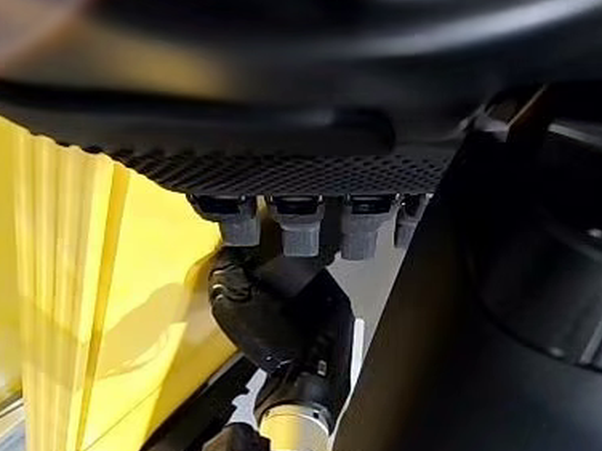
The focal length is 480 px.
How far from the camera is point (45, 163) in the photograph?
0.216 m

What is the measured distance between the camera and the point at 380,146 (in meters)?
0.073

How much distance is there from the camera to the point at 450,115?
6.2cm

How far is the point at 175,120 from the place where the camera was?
0.236 ft

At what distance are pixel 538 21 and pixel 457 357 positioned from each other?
39mm

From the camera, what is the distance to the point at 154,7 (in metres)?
0.058

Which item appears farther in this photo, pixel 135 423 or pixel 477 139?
pixel 135 423

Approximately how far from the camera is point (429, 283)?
65 millimetres

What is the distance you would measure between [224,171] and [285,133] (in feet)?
0.071

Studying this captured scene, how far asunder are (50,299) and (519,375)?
11.04 inches

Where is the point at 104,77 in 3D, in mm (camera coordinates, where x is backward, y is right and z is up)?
(-64, -24, 18)

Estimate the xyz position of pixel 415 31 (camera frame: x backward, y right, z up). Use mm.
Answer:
(-52, 12, 20)

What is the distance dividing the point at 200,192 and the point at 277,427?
0.243 meters

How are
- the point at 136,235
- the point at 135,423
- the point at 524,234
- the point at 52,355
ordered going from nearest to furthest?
the point at 524,234, the point at 136,235, the point at 52,355, the point at 135,423

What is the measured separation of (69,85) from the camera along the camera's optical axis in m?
0.066

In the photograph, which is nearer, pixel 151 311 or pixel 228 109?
pixel 228 109

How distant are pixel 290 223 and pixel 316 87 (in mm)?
76

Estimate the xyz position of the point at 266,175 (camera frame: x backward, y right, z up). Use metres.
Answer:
(-0.090, -0.006, 0.009)

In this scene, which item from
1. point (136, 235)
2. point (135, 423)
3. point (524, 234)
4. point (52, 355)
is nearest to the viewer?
point (524, 234)

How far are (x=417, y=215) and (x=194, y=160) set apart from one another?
6.8 centimetres

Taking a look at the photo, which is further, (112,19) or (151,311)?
(151,311)

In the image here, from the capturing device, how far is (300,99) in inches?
2.49

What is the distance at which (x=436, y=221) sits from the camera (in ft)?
0.210
